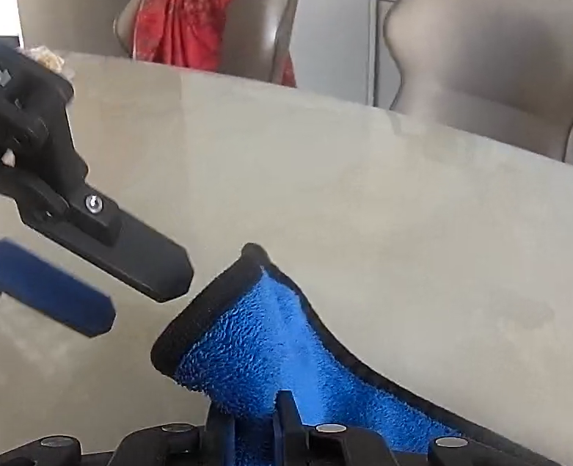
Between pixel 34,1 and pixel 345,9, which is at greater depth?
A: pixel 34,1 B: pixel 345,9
A
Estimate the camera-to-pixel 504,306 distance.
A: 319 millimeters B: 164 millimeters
A
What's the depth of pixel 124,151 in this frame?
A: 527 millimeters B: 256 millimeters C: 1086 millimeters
A
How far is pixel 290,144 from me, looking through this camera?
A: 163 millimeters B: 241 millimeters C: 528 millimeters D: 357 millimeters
C
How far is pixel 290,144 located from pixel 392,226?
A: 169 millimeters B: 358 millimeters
A
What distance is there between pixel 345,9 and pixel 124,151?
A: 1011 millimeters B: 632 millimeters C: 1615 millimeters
A
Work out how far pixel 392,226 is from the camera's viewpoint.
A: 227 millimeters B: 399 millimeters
B
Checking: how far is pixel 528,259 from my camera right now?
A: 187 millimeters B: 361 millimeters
B
